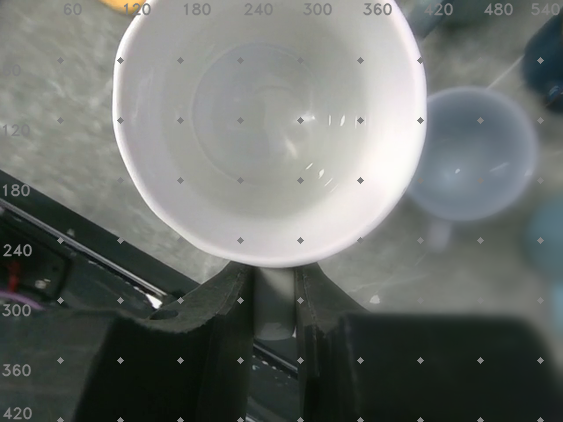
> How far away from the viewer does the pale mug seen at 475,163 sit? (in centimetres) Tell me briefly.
Its depth is about 29.0 centimetres.
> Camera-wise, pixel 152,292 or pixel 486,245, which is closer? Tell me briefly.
Looks like pixel 486,245.
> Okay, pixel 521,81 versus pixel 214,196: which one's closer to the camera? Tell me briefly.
Pixel 214,196, it seems.
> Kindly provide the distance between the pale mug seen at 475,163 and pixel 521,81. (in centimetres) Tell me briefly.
Somewhere around 8.5 centimetres.
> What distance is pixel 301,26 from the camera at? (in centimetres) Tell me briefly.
About 10.8 centimetres from the camera.
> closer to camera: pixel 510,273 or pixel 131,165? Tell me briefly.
Should be pixel 131,165.
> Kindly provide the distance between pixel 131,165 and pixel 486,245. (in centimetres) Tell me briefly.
Best guess: 31.0 centimetres.
